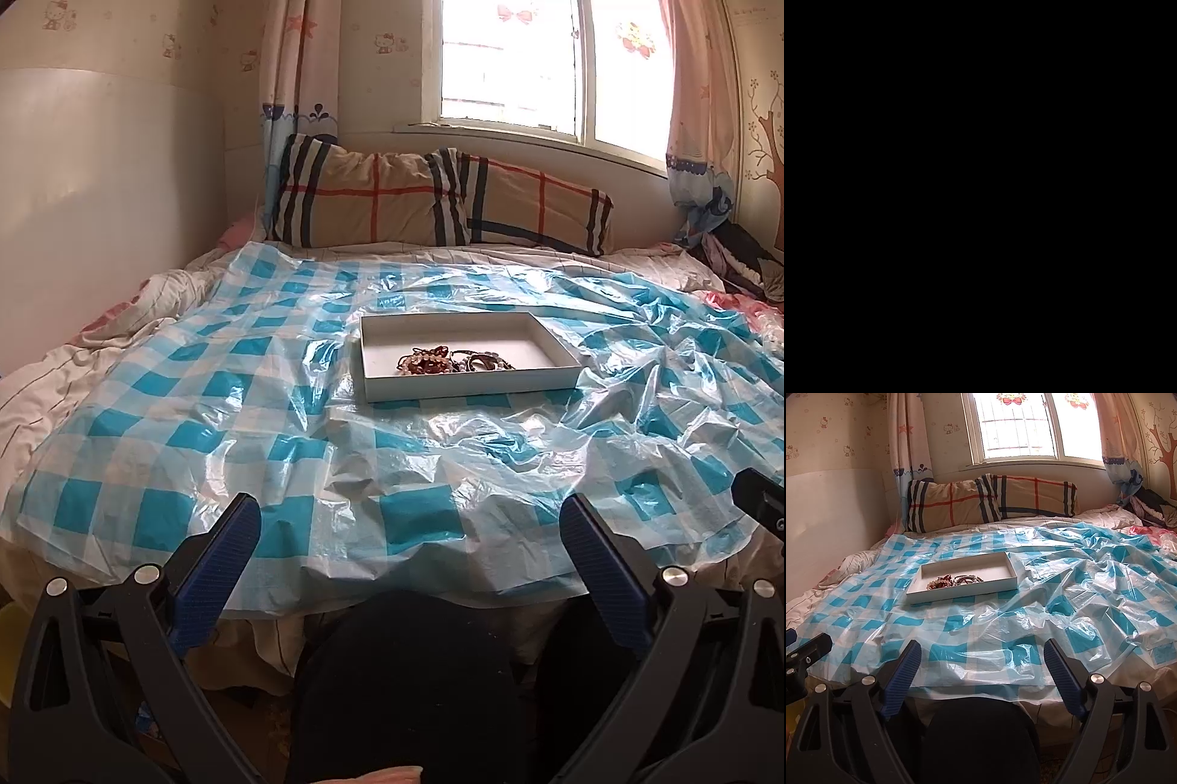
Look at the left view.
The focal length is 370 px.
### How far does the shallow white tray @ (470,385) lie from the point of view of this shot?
About 45.5 cm from the camera.

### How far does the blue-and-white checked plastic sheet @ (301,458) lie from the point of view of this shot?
About 34.0 cm from the camera.

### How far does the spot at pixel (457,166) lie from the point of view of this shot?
About 108.8 cm from the camera.

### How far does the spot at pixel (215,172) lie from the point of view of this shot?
About 111.5 cm from the camera.

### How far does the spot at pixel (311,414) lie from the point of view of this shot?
About 43.7 cm from the camera.

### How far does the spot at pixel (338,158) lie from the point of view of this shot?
About 103.5 cm from the camera.

